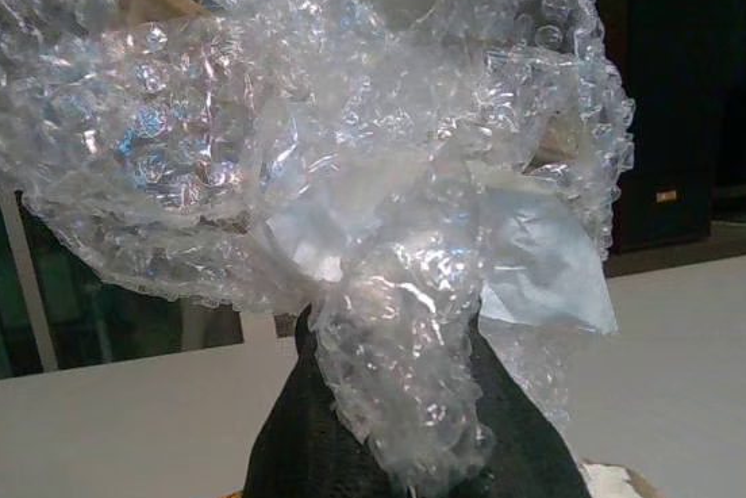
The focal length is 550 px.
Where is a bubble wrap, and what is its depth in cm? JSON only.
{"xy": [279, 153], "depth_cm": 8.6}
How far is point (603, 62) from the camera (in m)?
0.100
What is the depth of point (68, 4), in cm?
10.0
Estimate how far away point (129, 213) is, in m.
0.097
